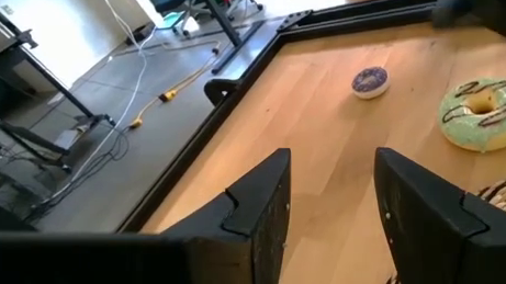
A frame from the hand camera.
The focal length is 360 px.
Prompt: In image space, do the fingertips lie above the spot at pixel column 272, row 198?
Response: yes

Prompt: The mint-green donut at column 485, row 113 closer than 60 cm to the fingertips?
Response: yes

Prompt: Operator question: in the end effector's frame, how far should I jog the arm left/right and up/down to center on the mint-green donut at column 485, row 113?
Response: 16.3 cm to the right, 6.9 cm down

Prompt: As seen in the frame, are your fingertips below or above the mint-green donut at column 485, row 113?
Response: below

